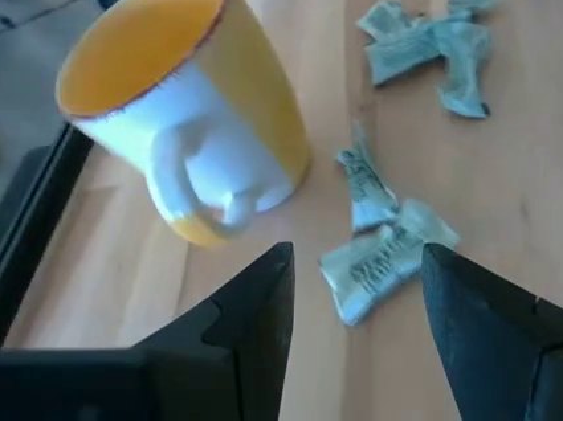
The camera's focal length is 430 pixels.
Q1. If this photo were cut into a left photo and a right photo, which one, right or left, would the cup mostly be missing from?
A1. Right

Q2. To approach the cup, should a gripper at the image's centre head left or right in the picture?
A2. Left

